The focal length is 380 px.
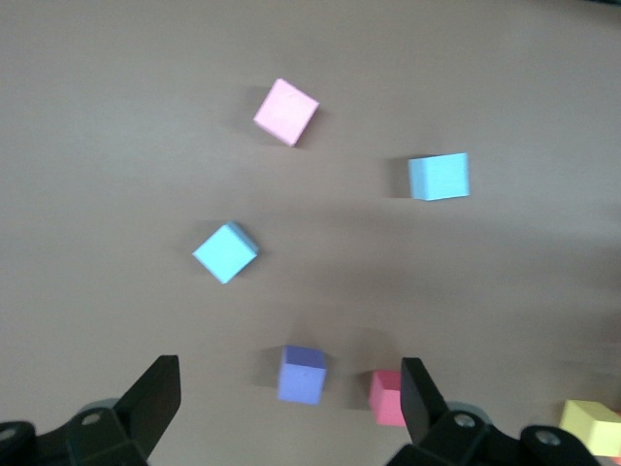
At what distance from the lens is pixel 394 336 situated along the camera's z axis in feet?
2.03

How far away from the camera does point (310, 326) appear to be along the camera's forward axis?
60.6cm

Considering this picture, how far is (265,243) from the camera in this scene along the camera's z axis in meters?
0.58

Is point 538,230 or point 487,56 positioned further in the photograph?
point 538,230

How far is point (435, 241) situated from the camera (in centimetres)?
59.9

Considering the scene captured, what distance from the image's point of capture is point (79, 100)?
1.724 feet

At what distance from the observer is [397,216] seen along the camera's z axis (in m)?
0.59

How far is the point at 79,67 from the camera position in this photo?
0.52 meters

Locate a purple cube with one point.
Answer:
[302,373]

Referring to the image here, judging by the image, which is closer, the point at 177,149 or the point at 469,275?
the point at 177,149

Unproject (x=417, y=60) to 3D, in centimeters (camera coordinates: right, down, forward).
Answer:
(15.4, -26.1, 55.4)

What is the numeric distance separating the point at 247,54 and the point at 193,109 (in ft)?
0.36

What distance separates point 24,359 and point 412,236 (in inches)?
24.96

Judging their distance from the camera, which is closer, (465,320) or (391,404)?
(391,404)

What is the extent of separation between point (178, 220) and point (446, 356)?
0.49 m

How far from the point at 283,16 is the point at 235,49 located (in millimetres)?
84

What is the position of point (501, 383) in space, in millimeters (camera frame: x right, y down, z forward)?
(327, 256, 650)

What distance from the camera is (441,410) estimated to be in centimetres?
11.5
